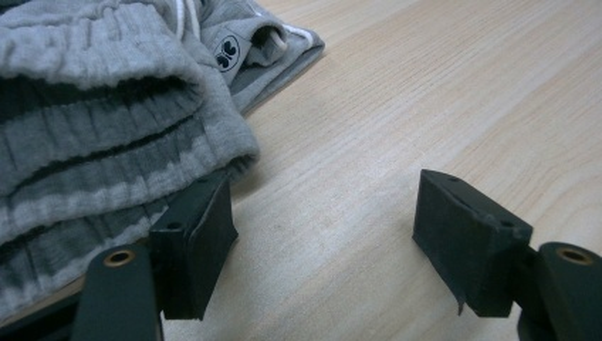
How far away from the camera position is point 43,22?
0.316 ft

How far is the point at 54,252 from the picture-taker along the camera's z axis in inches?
3.51

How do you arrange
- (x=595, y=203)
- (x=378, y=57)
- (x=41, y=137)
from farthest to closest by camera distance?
1. (x=378, y=57)
2. (x=595, y=203)
3. (x=41, y=137)

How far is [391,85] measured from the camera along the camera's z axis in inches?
5.65

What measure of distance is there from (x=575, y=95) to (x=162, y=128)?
17.9cm

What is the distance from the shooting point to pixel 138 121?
94mm

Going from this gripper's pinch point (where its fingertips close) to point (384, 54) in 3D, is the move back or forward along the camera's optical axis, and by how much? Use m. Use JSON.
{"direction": "forward", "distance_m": 0.042}

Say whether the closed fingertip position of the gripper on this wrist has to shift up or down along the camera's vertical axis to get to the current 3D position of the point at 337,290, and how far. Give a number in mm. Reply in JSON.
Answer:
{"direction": "down", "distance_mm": 32}

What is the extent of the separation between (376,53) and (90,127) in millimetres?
129

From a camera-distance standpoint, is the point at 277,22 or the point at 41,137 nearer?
the point at 41,137

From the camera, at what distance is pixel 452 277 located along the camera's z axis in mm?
73

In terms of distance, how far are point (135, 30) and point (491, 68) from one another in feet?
0.513

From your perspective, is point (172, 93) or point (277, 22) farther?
point (277, 22)

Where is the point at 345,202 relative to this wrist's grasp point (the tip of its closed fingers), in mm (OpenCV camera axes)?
(6, 5, 0)

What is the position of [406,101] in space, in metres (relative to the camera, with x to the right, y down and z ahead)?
(0.048, -0.031, 0.139)

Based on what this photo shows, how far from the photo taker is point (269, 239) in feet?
0.346

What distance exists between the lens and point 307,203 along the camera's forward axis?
0.112 m

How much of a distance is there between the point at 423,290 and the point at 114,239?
99 mm

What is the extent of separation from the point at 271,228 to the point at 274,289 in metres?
0.020

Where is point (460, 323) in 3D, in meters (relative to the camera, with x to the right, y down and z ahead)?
(0.049, 0.047, 0.093)

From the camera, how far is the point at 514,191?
0.381ft

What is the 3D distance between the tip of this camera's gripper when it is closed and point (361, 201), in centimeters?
1.3

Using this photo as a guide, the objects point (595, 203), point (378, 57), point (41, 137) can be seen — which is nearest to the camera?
point (41, 137)

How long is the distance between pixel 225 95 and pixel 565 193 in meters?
0.132

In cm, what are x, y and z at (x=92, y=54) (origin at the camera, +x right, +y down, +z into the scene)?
(-5.7, -3.2, 8.4)

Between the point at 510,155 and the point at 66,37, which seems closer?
the point at 66,37

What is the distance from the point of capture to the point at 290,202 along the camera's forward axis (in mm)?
113
